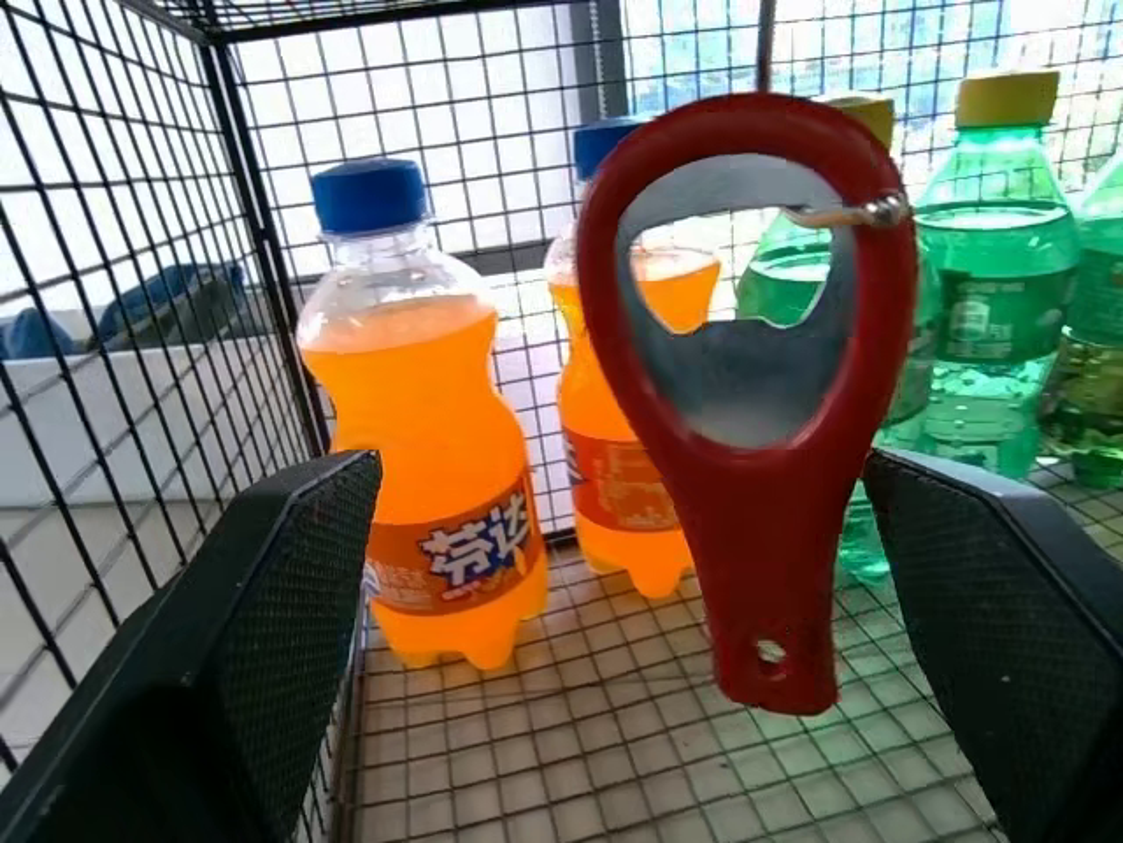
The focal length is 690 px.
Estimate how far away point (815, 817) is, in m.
0.188
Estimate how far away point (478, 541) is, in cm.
22.0
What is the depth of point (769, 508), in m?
0.090
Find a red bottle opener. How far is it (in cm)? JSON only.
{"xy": [744, 394], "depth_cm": 9.4}
